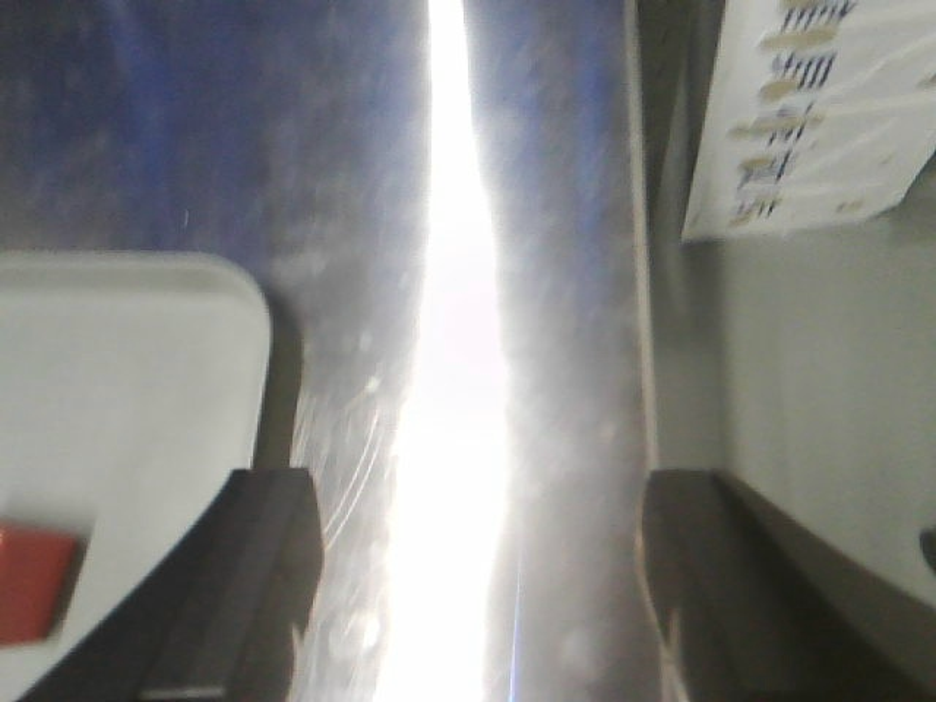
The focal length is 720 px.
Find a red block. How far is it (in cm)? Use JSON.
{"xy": [37, 556], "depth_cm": 23.4}
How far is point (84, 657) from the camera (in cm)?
7.3
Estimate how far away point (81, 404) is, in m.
0.264
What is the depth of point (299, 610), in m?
0.101
